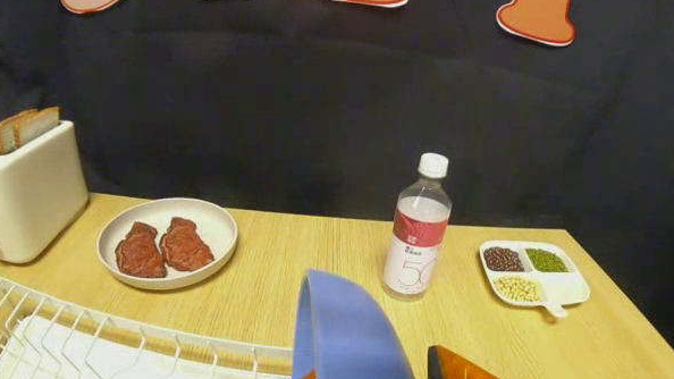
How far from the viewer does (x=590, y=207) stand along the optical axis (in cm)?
60.6

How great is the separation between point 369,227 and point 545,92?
390 millimetres

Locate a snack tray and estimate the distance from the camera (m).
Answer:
(532, 272), 0.432 m

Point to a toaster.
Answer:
[22,188]

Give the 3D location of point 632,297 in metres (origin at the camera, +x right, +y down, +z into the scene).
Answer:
(0.704, 0.304, 0.652)

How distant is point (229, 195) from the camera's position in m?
0.64

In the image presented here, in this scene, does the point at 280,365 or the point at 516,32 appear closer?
the point at 280,365

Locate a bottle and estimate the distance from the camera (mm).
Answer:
(419, 229), 357 mm

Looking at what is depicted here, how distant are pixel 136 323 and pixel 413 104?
19.69 inches

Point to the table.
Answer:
[633, 365]

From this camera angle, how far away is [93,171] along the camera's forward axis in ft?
2.12

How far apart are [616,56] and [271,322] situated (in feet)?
2.37

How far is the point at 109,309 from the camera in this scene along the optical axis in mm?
337

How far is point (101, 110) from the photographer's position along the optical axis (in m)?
0.59

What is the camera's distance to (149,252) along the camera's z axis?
1.388 ft

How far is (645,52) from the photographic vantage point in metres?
0.47

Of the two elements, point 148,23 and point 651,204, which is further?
point 651,204

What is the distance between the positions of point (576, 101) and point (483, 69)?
0.613 ft

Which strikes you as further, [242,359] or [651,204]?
[651,204]

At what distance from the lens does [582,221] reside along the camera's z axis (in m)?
0.62

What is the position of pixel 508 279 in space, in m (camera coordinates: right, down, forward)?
(0.215, 0.132, 0.422)
